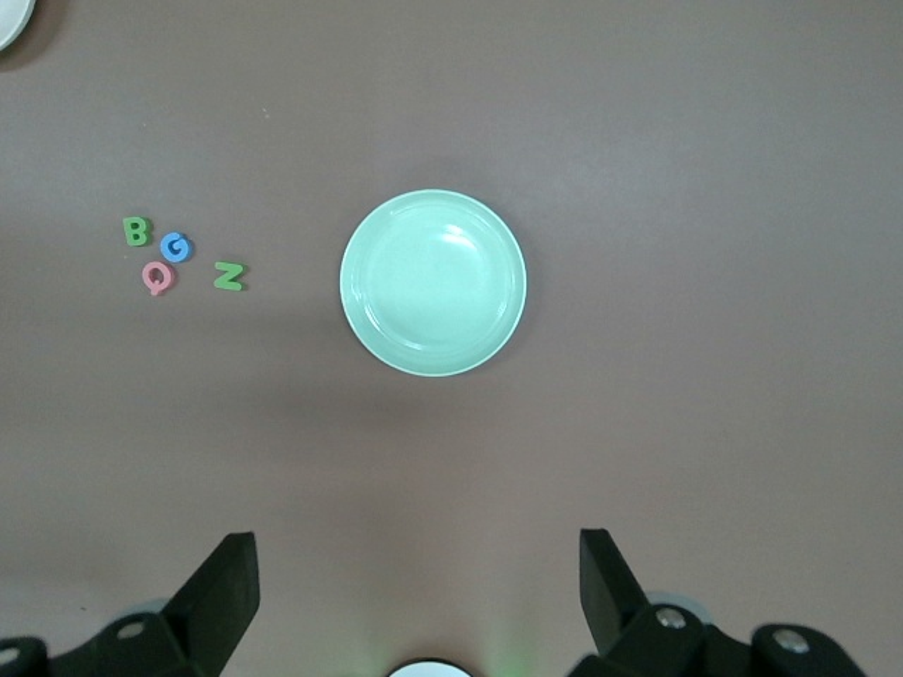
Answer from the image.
- How wide is the green plate @ [433, 274], so I know how far to open the claw?
- About 19.8cm.
- Give me the depth of the green plate @ [433, 274].
- About 60.0cm.
